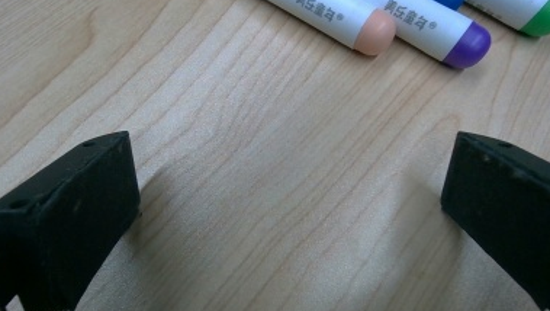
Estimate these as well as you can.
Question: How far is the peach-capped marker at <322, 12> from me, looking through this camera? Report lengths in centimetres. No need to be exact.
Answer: The depth is 11cm.

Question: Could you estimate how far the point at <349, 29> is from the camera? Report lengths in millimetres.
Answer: 107mm, roughly.

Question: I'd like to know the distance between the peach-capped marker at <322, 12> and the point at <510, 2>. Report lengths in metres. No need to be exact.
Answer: Somewhere around 0.07m.

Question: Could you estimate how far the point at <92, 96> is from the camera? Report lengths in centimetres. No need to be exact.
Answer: Close to 11cm.

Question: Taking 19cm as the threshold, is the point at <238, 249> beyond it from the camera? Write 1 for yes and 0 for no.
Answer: 0

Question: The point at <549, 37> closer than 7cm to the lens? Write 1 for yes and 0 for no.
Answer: 0

